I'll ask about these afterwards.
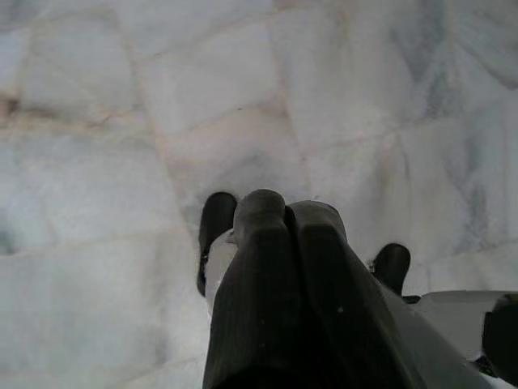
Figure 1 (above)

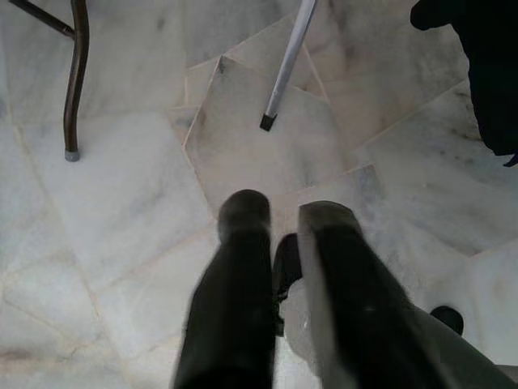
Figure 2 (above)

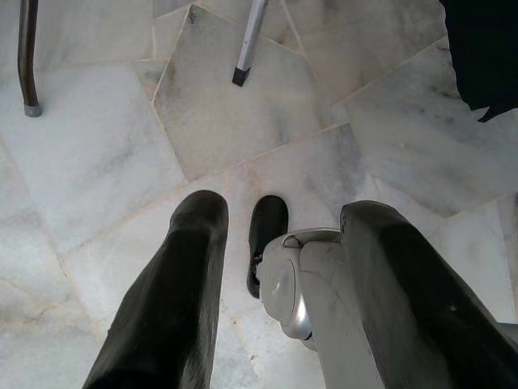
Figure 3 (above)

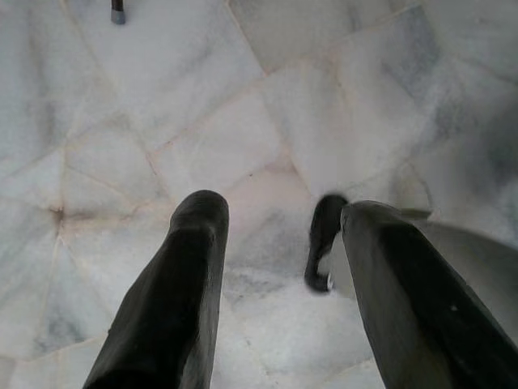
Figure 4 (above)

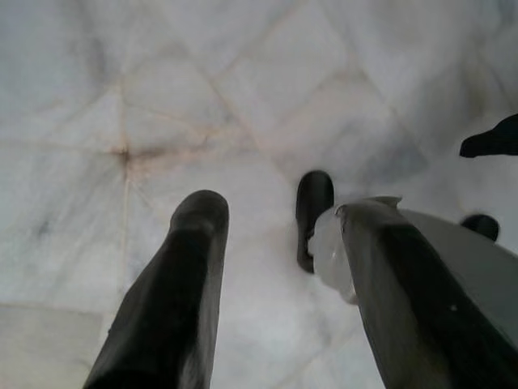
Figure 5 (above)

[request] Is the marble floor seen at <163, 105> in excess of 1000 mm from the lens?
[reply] nope
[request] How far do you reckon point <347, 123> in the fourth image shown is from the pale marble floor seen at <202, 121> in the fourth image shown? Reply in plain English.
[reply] The distance is about 283 mm.
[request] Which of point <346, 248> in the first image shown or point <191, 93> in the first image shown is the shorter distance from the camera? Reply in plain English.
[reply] Point <346, 248> in the first image shown, I think.
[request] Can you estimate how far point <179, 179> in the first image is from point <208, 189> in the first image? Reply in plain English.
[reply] roughly 57 mm
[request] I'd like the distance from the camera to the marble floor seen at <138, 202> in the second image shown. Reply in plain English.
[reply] It's about 656 mm away.
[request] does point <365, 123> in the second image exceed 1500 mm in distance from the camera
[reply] nope
